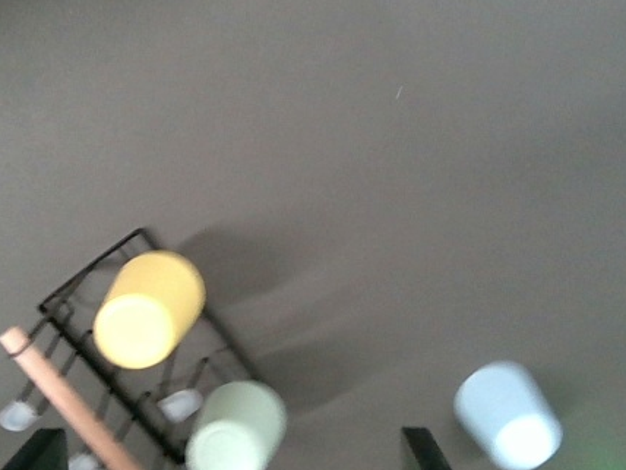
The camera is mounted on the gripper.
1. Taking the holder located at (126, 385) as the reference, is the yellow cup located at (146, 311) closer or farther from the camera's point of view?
Closer.
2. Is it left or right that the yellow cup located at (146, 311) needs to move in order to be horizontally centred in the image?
Right.
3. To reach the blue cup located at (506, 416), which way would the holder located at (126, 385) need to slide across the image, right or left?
Right.
